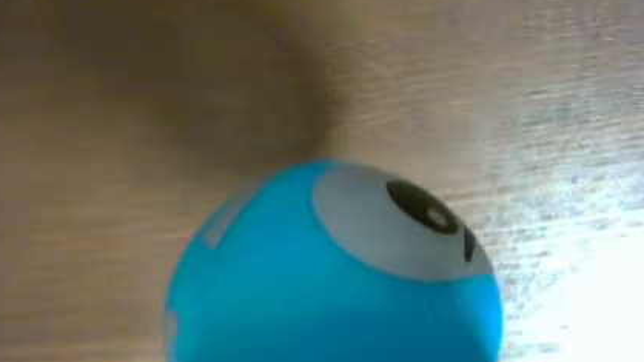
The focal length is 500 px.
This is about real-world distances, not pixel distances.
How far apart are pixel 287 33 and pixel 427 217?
74mm

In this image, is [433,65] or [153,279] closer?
[433,65]

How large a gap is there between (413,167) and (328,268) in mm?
81

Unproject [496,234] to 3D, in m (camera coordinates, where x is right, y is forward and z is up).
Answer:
(0.050, 0.143, -0.016)

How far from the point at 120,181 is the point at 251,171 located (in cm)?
3.9

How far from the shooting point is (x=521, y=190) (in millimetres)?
137

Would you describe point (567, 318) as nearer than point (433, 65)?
No

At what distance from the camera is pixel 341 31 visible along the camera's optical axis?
0.412 ft

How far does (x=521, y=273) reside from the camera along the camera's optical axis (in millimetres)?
147

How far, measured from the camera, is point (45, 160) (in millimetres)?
144

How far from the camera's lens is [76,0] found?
0.127 m

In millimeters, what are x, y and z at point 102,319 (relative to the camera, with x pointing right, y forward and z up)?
(-74, 164, -47)

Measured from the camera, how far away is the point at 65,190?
147 mm

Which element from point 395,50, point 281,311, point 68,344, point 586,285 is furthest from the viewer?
point 68,344

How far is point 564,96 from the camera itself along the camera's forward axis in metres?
0.128

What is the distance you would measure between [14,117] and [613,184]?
0.166 metres

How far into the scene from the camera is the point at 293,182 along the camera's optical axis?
72 mm

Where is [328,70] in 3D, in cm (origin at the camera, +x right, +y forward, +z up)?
(0.2, 12.9, 2.8)

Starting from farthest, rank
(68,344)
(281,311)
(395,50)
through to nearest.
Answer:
(68,344)
(395,50)
(281,311)

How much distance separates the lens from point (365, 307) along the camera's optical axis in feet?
0.195

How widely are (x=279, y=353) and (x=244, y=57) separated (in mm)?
89

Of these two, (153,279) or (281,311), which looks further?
(153,279)

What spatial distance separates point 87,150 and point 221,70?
46mm
